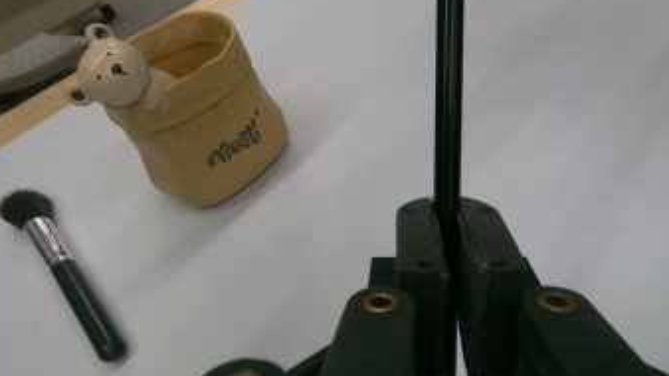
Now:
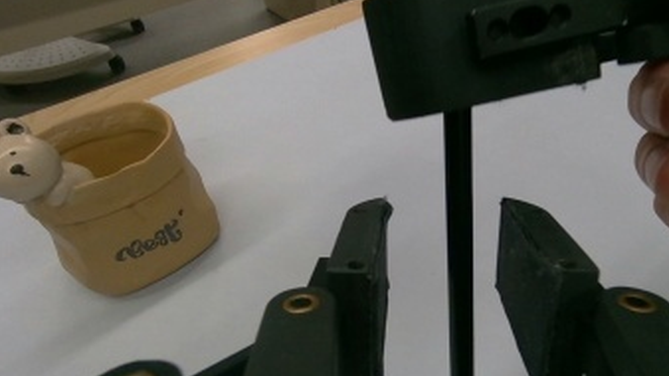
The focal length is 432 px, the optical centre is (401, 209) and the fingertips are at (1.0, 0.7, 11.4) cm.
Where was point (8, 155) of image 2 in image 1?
[106, 56]
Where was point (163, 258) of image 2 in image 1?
[248, 161]
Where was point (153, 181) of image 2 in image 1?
[230, 77]
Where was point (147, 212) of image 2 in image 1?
[229, 112]
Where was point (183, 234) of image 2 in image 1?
[261, 135]
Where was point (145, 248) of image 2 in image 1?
[232, 151]
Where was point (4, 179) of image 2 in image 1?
[107, 80]
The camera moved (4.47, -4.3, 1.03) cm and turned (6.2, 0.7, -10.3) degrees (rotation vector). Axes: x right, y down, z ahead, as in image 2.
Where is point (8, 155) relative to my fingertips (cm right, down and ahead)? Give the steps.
In image 1: (106, 56)
Lens distortion: small
With the camera's turn undone = (106, 56) rotated by (-6.2, -0.7, 10.3) degrees = (137, 57)
Parallax in x = 137 - 8 = 129 px
Pixels from centre = 137 - 401 = -264 px
Depth = (focal length * move right - pixels from centre * move ahead) / parallax = (432 * 4.47 - (-264) * 1.03) / 129 = (1931.04 - (-271.92)) / 129 = 2202.96 / 129 = 17.1 cm
Right of the camera ≈ -15.7 cm
Down from the camera ≈ -2.2 cm
Offset = (right, down, depth) - fingertips = (-15.7, -2.2, 17.1) - (1.0, 0.7, 11.4) = (-16.7, -2.9, 5.7) cm
Between the fingers? no
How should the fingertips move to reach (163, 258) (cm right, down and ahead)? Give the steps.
In image 1: (248, 161)
Lens distortion: small
With the camera's turn undone = (248, 161) rotated by (-6.2, -0.7, 10.3) degrees = (250, 181)
Parallax in x = 250 - 163 = 87 px
Pixels from centre = 250 - 401 = -151 px
Depth = (focal length * move right - pixels from centre * move ahead) / parallax = (432 * 4.47 - (-151) * 1.03) / 87 = (1931.04 - (-155.53)) / 87 = 2086.57 / 87 = 24.0 cm
Right of the camera = (x - centre x) * depth / focal length = (163 - 401) * 24.0 / 432 = -13.2 cm
Down from the camera = (y - centre y) * depth / focal length = (258 - 209) * 24.0 / 432 = 2.7 cm
Offset = (right, down, depth) - fingertips = (-13.2, 2.7, 24.0) - (1.0, 0.7, 11.4) = (-14.2, 2.0, 12.6) cm
Between the fingers? no
